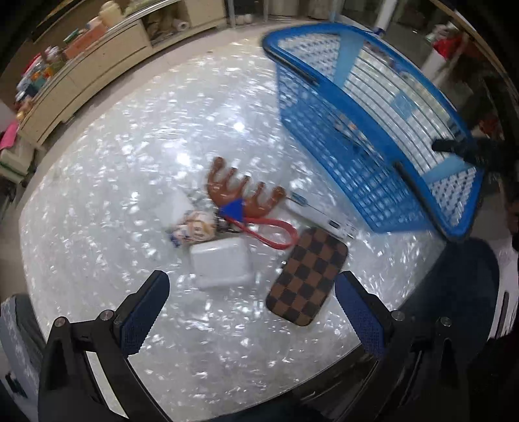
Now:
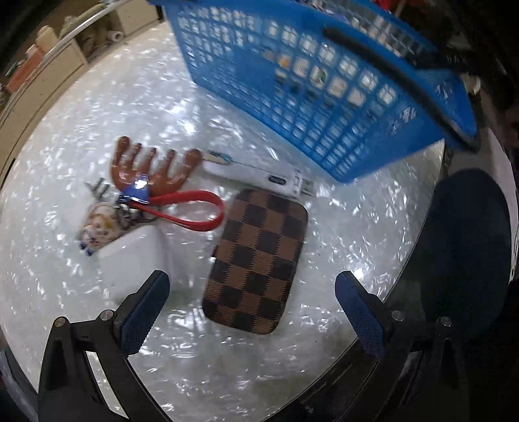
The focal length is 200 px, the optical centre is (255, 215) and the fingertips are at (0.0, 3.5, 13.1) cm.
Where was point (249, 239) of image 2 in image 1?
[309, 262]
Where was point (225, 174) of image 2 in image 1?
[300, 213]
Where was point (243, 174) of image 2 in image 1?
[313, 215]
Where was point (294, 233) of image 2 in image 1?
[337, 263]
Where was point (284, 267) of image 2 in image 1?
[326, 284]
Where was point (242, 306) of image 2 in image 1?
[293, 304]
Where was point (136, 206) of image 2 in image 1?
[230, 220]
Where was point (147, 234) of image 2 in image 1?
[239, 244]
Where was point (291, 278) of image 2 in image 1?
[328, 292]
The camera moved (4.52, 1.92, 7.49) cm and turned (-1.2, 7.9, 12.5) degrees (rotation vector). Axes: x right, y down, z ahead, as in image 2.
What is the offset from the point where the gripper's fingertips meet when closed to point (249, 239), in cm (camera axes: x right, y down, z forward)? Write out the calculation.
In image 1: (309, 262)
Lens distortion: too large to triangulate
Estimated depth ≈ 15.3 cm
Right of the camera = (x - centre x) · depth / focal length = (249 - 255) · 15.3 / 200 = -0.5 cm
Down from the camera = (y - centre y) · depth / focal length = (239 - 215) · 15.3 / 200 = 1.8 cm
Offset = (right, down, depth) - fingertips = (-0.5, 1.8, 15.3) - (0.0, 3.5, 13.1) = (-0.5, -1.7, 2.2) cm
If I closed now, would that point be between the fingertips? no
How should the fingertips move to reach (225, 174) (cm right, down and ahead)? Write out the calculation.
In image 1: (300, 213)
Lens distortion: small
Corrected for the turn = (300, 213) rotated by (1.2, -7.9, -12.5) degrees = (270, 202)
Disparity in x = 270 - 225 = 45 px
Pixels from centre = 270 - 255 = 15 px
Depth = (focal length · move right - pixels from centre · move ahead) / disparity = (200 · 4.52 - 15 · 7.49) / 45 = (904 - 112.35) / 45 = 791.65 / 45 = 17.6 cm
Right of the camera = (x - centre x) · depth / focal length = (225 - 255) · 17.6 / 200 = -2.6 cm
Down from the camera = (y - centre y) · depth / focal length = (174 - 215) · 17.6 / 200 = -3.6 cm
Offset = (right, down, depth) - fingertips = (-2.6, -3.6, 17.6) - (0.0, 3.5, 13.1) = (-2.6, -7.1, 4.5) cm
If I closed now, would that point be between the fingertips? no
